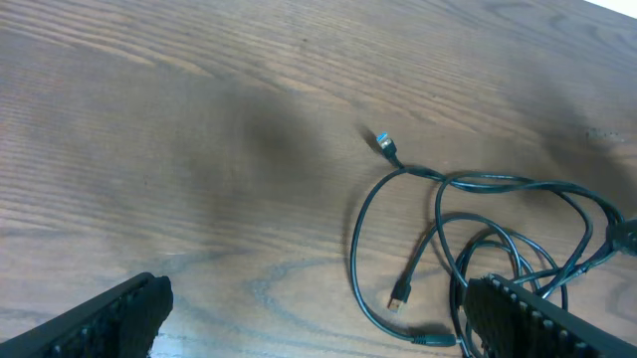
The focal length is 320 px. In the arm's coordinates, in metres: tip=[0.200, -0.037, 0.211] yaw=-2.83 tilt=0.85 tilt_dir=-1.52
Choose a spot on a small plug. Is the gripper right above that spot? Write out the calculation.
Small plug: pixel (401, 291)
Going straight down, the gripper lands at: (250, 296)
Offset right in the image ≈ 0.154 m
Offset up in the image ≈ 0.005 m
Image right, in the arm's axes = (cos(yaw), sin(yaw)) = (cos(-2.83), sin(-2.83)) = (-0.952, -0.307)
Image up, in the arm's axes = (-sin(yaw), cos(yaw)) = (0.307, -0.952)
Move = offset right × image right + offset up × image up = 0.154 × (-0.952, -0.307) + 0.005 × (0.307, -0.952) = (-0.145, -0.052) m
Target = tip + move = (0.200, -0.037) + (-0.145, -0.052) = (0.055, -0.089) m
Length of the move = √((-0.145)² + (-0.052)²) = 0.154 m
Lined up (within 0.02 m)? 0.154 ≥ 0.02, so no
